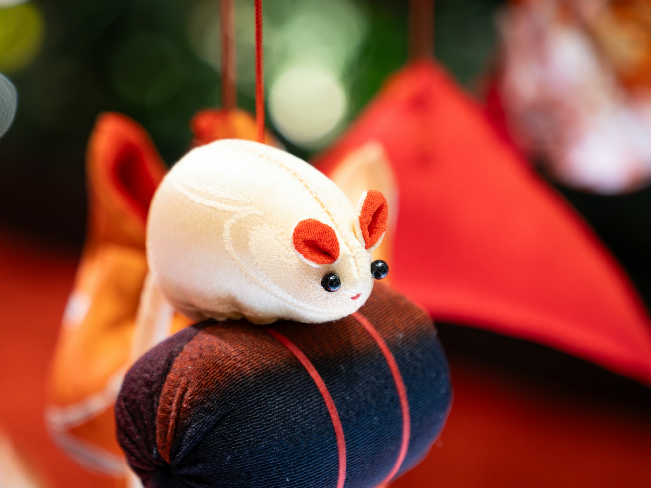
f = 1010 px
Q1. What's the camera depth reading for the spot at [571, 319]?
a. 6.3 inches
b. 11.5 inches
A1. b. 11.5 inches

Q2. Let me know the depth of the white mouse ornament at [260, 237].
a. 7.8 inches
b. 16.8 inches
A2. a. 7.8 inches

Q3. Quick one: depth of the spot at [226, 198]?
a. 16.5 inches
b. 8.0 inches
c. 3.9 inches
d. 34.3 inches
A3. b. 8.0 inches

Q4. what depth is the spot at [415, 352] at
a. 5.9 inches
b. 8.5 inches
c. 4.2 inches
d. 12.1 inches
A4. b. 8.5 inches

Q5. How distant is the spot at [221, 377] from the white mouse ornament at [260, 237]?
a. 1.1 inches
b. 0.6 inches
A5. a. 1.1 inches

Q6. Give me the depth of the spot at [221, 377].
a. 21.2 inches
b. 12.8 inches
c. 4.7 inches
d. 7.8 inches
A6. d. 7.8 inches

